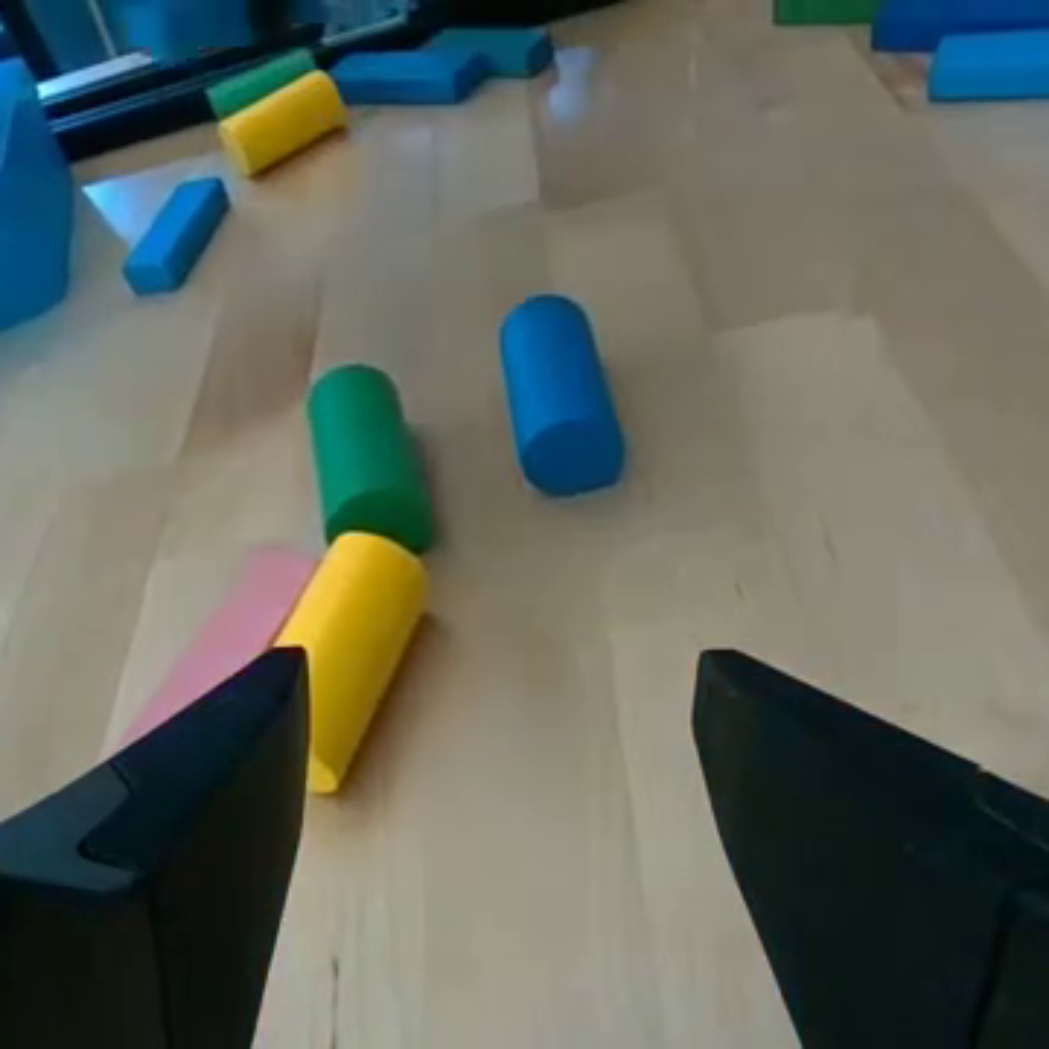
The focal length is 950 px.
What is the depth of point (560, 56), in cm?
48.0
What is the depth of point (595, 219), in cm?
37.1
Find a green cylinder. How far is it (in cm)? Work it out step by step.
Pixel: (362, 450)
Opposite edges: (312, 471), (419, 453)
Apparent size = sqrt((419 - 312)^2 + (471 - 453)^2) = 109 px
Physical size ≈ 3.2 cm
Distance from the camera = focal length * physical size / apparent size = 950 * 3.2 / 109 = 27.9 cm
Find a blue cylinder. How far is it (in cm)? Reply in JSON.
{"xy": [560, 394], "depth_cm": 26.2}
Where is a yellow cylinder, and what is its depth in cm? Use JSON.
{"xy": [359, 648], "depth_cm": 23.1}
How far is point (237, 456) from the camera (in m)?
0.335
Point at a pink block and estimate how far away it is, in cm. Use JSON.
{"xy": [217, 648], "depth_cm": 25.5}
